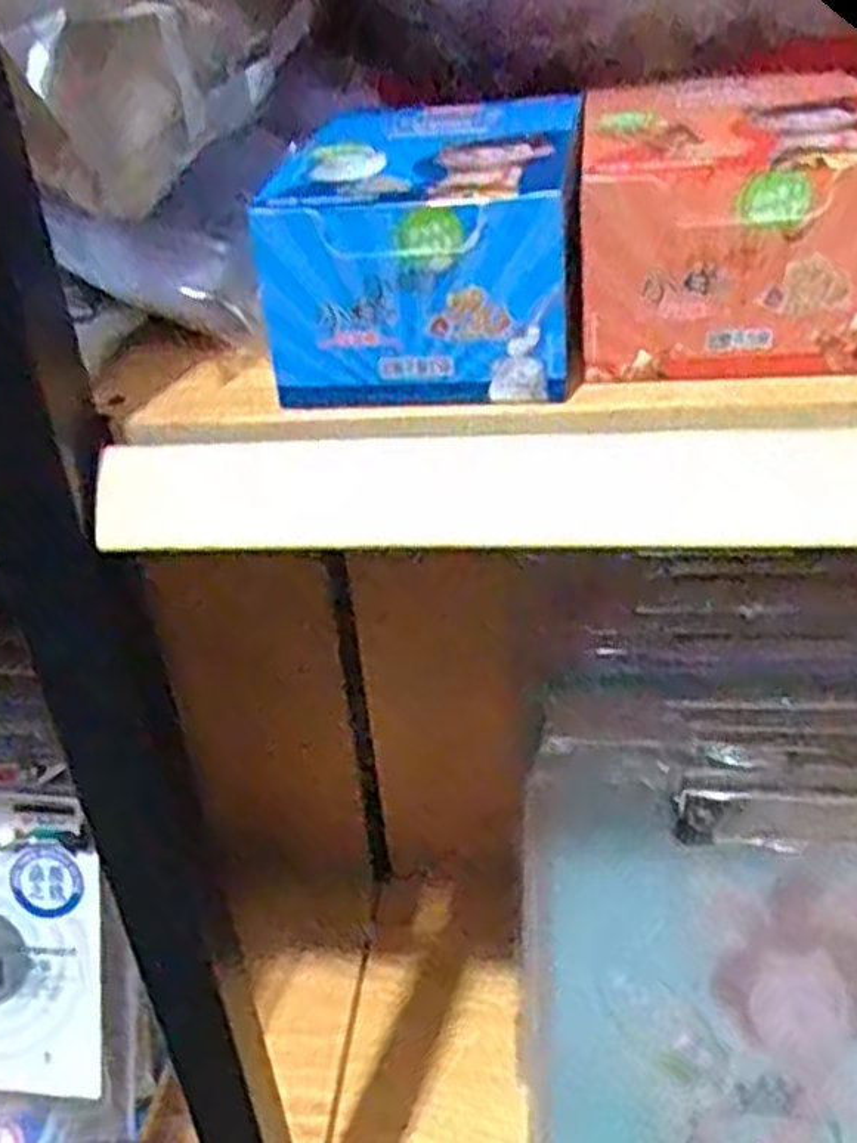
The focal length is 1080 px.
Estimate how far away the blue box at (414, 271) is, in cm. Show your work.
Edges: (250, 248), (569, 248)
True span ≈ 9.1 cm
Apparent span = 569 - 250 = 319 px
Depth = focal length * true span / apparent span = 1080 * 9.1 / 319 = 30.8 cm
